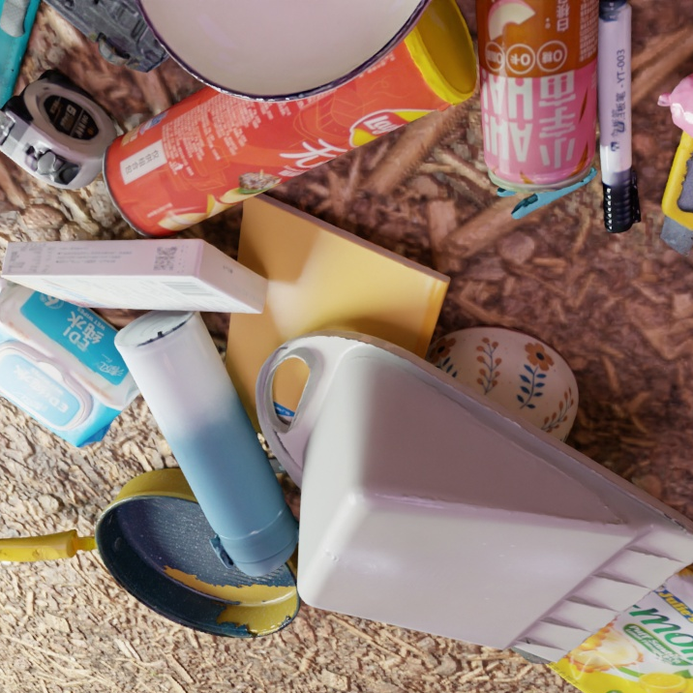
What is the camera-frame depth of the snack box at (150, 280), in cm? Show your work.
Opposite edges: (1, 275), (266, 280)
Real size parallel to the image plane ≈ 17.5 cm
Size in the image = √((266 − 1)² + (280 − 275)²) = 265 px
Focal length ≈ 890 px
Depth = focal length × real size / size in the image = 890 × 17.5 / 265 = 58.8 cm
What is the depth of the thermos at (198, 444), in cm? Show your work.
Opposite edges: (149, 313), (280, 567)
Real size parallel to the image plane ≈ 21.4 cm
Size in the image = √((280 − 149)² + (567 − 313)²) = 286 px
Depth = focal length × real size / size in the image = 890 × 21.4 / 286 = 66.6 cm
